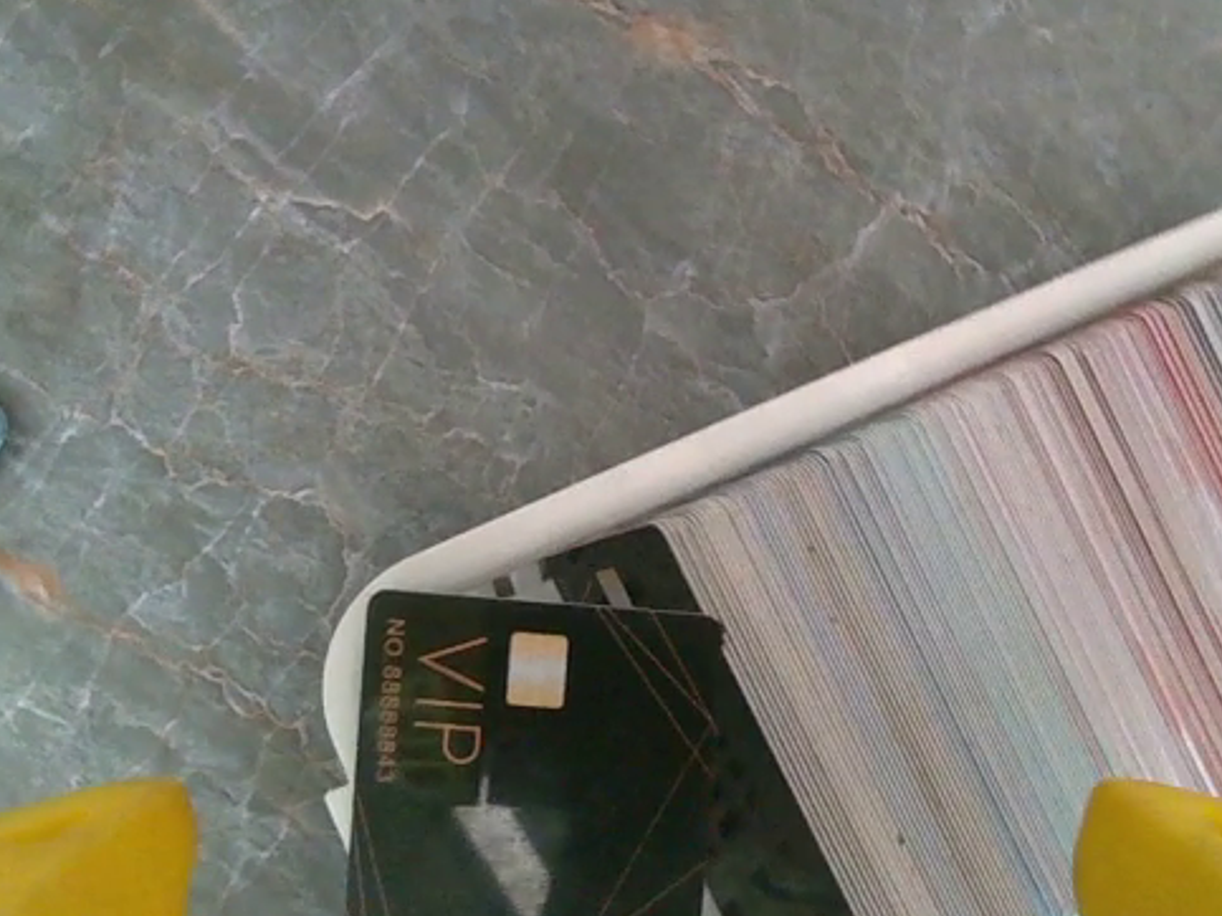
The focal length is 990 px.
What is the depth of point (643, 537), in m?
0.152
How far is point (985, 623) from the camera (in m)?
0.157
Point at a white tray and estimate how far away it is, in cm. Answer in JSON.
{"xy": [881, 375], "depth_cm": 17.1}
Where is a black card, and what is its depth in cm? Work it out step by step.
Location: (514, 795)
Edge pixels: (352, 828), (705, 853)
Apparent size = sqrt((705 - 352)**2 + (853 - 828)**2) = 354 px
Physical size ~ 5.3 cm
Distance from the camera = focal length * physical size / apparent size = 990 * 5.3 / 354 = 14.8 cm
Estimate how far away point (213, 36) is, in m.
0.196
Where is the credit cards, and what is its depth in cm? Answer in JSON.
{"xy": [1084, 568], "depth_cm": 16.1}
